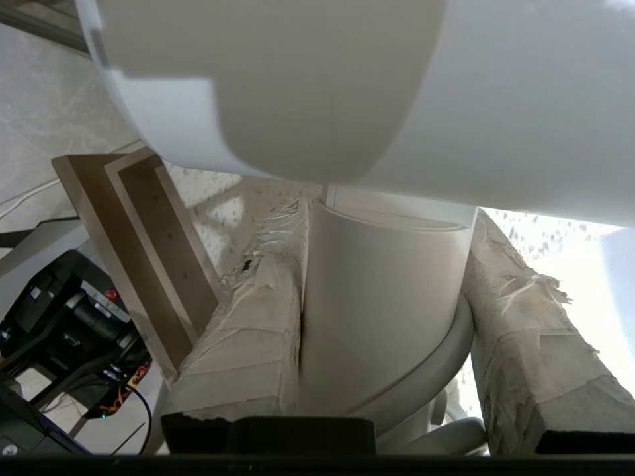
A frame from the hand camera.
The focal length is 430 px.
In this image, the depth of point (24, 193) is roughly 116.8cm.
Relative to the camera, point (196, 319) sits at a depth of 82.0cm.
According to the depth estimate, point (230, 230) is 87.0cm from the camera.
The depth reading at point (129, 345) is 99.1cm.
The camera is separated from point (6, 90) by 114.2cm.
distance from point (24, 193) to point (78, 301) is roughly 39.2cm
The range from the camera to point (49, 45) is 108.4cm.
